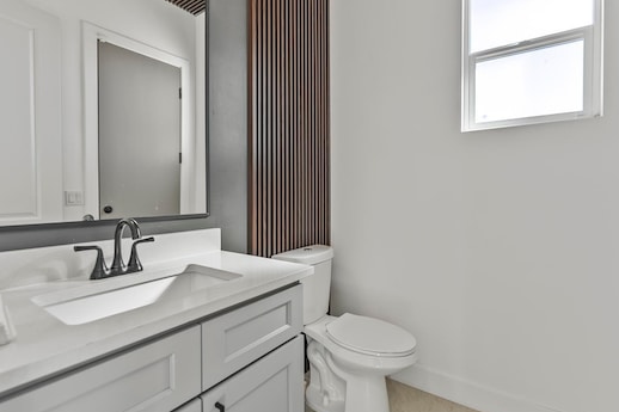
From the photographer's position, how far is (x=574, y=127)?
153 cm

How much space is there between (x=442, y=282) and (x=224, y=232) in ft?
3.93

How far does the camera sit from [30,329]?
785 millimetres

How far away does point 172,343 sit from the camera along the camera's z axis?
88 cm

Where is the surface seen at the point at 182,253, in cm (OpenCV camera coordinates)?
(-53, 20, 146)

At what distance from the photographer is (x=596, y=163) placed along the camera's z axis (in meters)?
1.49

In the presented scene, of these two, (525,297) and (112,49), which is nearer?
(112,49)

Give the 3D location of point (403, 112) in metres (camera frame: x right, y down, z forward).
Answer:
(0.55, -0.54, 2.00)

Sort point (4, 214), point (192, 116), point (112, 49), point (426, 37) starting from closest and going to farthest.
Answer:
point (4, 214) < point (112, 49) < point (192, 116) < point (426, 37)

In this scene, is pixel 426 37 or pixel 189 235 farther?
pixel 426 37

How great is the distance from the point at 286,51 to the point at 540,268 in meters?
1.71

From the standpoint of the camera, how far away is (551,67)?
164cm

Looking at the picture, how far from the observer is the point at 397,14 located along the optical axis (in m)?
1.99

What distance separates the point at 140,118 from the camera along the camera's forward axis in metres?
1.38

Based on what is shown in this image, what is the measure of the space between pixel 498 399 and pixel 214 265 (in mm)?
1555

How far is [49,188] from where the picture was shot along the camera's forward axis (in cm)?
115

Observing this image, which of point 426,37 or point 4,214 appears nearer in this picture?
point 4,214

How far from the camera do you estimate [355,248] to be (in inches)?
87.5

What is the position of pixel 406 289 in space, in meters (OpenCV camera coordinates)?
(0.57, 0.48, 2.03)

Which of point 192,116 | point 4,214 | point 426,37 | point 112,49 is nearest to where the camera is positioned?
point 4,214

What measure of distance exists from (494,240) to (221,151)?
4.68ft

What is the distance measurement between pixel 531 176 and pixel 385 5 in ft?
4.20

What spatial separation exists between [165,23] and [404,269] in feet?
5.64
